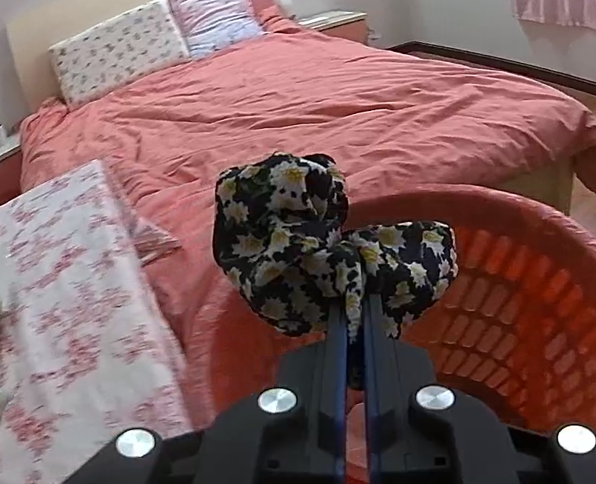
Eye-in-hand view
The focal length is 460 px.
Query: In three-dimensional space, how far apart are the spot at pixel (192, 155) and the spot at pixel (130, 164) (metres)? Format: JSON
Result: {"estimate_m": 0.180}
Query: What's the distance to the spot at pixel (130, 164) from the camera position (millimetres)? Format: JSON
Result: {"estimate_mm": 1181}
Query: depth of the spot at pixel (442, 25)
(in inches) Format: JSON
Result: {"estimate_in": 110.9}
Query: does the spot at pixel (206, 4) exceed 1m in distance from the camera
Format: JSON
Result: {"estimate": true}
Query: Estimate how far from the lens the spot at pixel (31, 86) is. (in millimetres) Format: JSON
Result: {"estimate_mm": 2043}
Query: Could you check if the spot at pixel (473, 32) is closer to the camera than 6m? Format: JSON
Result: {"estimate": true}
